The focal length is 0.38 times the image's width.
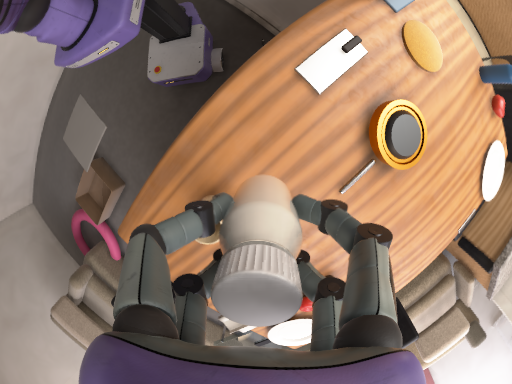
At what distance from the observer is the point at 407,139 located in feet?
1.10

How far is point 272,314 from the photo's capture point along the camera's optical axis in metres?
0.06

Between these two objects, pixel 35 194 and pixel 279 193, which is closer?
pixel 279 193

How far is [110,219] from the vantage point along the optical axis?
4.696ft

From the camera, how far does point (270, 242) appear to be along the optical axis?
0.243 ft

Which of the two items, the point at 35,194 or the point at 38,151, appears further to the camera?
the point at 35,194

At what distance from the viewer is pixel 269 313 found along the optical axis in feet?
0.21

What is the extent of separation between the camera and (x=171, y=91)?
3.506 feet

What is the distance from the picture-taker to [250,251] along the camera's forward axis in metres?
0.07

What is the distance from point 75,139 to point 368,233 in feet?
2.40

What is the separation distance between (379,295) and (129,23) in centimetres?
53.9

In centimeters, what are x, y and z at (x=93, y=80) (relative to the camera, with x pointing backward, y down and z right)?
(-101.6, -91.2, -132.9)

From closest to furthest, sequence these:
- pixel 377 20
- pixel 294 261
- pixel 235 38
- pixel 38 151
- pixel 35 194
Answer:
pixel 294 261 < pixel 377 20 < pixel 235 38 < pixel 38 151 < pixel 35 194

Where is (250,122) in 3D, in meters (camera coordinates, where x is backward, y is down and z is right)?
(-0.402, -0.149, -0.012)

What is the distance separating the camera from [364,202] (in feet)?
1.47

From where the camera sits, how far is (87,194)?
1331 millimetres

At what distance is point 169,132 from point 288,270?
1.31 meters

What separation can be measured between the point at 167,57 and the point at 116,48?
0.61 meters

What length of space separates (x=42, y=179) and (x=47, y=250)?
93.8cm

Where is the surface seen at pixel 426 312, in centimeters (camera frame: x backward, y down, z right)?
(-102.6, 107.7, 152.4)

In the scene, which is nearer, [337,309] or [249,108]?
[337,309]

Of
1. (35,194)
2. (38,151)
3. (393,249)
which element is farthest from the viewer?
(35,194)

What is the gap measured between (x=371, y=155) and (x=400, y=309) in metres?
1.15
